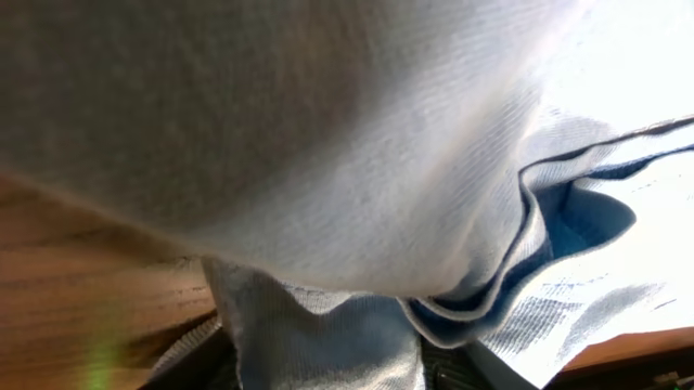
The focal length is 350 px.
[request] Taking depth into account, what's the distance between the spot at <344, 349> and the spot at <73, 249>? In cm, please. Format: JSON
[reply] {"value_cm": 5.9}
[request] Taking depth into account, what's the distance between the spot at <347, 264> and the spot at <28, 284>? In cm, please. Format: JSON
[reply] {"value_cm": 6.7}
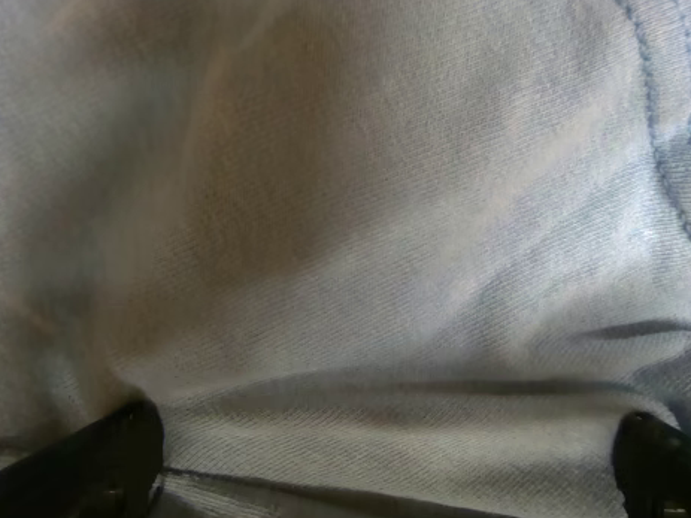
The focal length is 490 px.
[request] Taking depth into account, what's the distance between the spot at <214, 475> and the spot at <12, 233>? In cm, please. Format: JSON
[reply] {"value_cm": 5.9}
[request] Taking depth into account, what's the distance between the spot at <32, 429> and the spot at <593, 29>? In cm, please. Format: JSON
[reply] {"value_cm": 12.5}
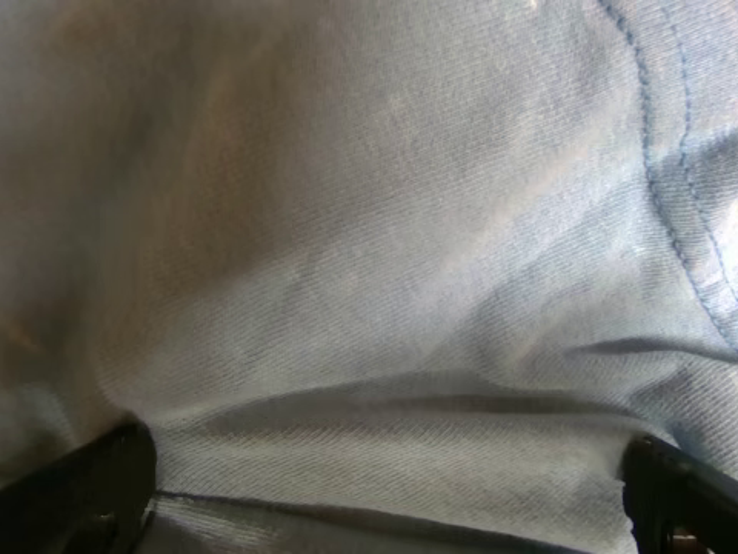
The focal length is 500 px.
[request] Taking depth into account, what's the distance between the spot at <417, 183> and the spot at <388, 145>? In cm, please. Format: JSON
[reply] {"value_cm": 0.8}
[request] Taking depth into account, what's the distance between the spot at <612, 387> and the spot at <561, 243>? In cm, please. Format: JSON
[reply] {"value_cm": 3.3}
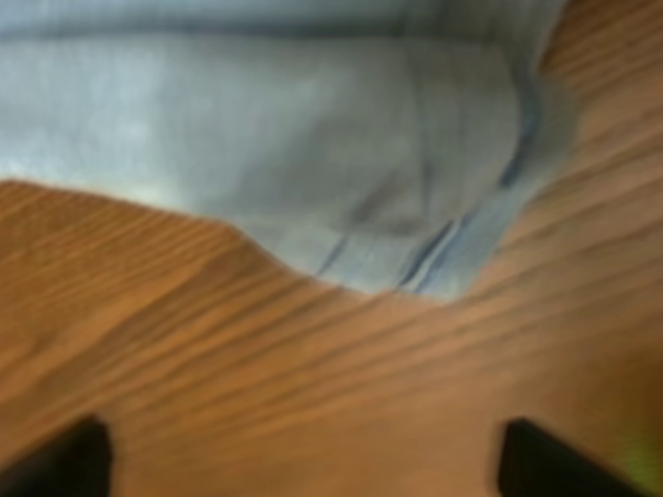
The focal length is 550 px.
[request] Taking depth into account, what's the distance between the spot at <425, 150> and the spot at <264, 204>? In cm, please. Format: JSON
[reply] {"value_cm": 3.4}
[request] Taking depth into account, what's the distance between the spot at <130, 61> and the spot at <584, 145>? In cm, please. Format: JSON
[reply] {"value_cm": 9.7}
